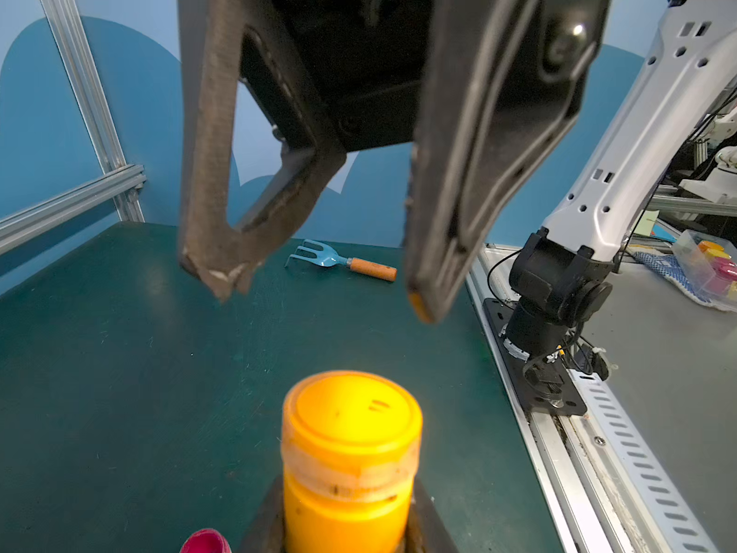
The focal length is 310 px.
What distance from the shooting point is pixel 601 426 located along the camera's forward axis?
36.1 centimetres

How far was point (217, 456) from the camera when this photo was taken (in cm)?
26.7

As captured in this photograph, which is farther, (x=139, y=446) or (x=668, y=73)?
(x=668, y=73)

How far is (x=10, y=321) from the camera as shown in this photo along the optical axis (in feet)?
1.171

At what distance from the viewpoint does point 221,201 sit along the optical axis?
8.1 cm

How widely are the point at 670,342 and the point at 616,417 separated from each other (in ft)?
0.731

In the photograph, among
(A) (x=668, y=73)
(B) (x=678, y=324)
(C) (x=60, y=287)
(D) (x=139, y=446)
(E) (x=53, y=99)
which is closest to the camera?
(D) (x=139, y=446)

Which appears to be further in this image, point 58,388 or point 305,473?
point 58,388

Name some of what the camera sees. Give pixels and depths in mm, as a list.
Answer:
- orange lid [351, 408]: 69 mm
- blue hand fork [339, 260]: 546 mm
- orange paint jar [348, 470]: 59 mm

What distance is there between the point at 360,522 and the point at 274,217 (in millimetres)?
83

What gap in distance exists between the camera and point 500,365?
1.363ft

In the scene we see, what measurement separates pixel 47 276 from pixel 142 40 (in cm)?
39.0

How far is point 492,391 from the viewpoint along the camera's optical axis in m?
0.379

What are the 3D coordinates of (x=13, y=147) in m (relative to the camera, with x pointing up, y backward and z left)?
(0.177, -0.423, 0.518)

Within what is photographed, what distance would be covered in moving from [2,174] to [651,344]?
97.1cm

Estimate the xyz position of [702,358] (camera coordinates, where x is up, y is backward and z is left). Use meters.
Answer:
(-0.111, -0.486, -0.477)

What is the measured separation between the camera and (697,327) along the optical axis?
0.551 meters

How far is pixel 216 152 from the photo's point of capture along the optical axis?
0.078 metres
